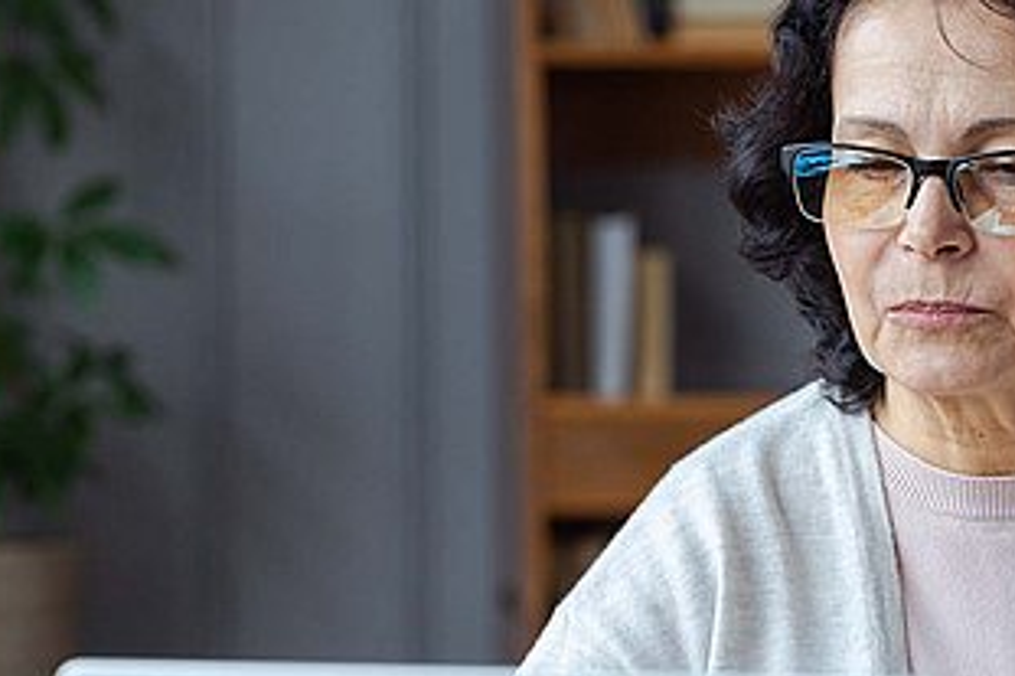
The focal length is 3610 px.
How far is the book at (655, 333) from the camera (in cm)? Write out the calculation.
Edge pixels: (655, 244), (655, 402)
Actual span: about 21.2 cm
Apparent span = 402 - 244 = 158 px
Distance = focal length * actual span / apparent span = 3610 * 21.2 / 158 = 484.4 cm
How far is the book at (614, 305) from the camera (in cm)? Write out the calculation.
Edge pixels: (611, 211), (611, 401)
Actual span: about 25.3 cm
Apparent span = 401 - 211 = 190 px
Distance = focal length * actual span / apparent span = 3610 * 25.3 / 190 = 480.7 cm
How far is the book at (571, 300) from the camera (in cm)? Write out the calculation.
Edge pixels: (568, 209), (566, 390)
Actual span: about 24.2 cm
Apparent span = sqrt((568 - 566)^2 + (390 - 209)^2) = 181 px
Distance = focal length * actual span / apparent span = 3610 * 24.2 / 181 = 482.7 cm
